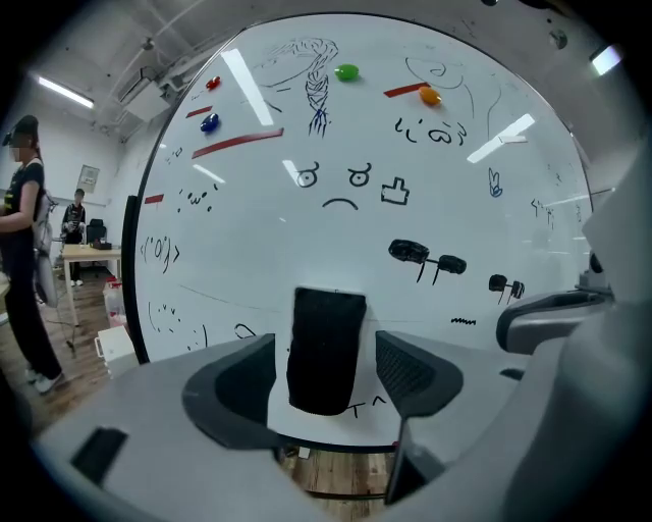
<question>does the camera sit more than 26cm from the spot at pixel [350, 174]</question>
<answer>no</answer>
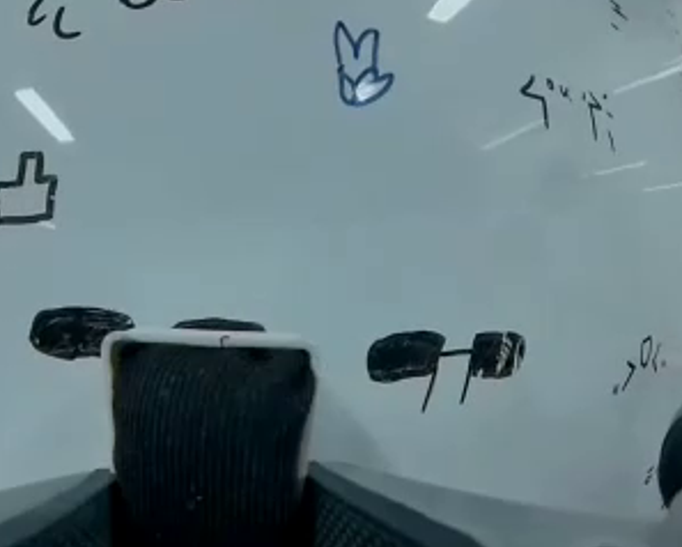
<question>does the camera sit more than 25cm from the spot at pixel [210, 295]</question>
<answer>no</answer>
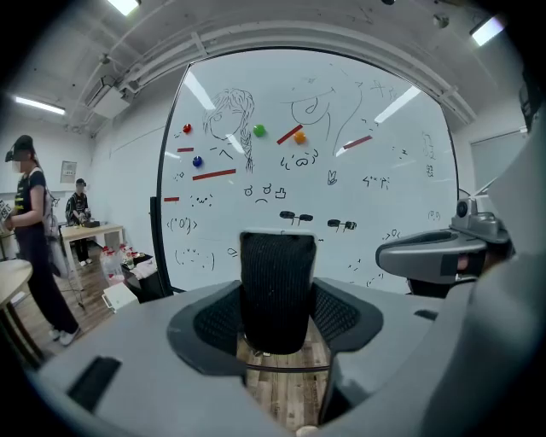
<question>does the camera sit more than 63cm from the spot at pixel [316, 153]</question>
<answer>no</answer>
